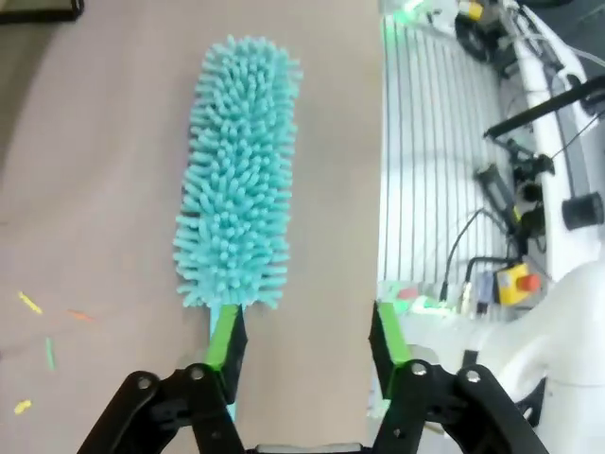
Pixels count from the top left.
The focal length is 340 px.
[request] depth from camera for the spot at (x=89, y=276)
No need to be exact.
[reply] I'd say 0.29m.
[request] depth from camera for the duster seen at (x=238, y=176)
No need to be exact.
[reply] I'd say 0.31m.
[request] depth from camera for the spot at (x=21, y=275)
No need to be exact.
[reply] I'd say 0.26m.
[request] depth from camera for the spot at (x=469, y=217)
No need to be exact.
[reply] I'd say 0.67m.
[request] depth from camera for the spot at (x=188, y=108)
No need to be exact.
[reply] I'd say 0.35m.
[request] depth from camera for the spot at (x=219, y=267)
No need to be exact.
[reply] I'd say 0.31m.
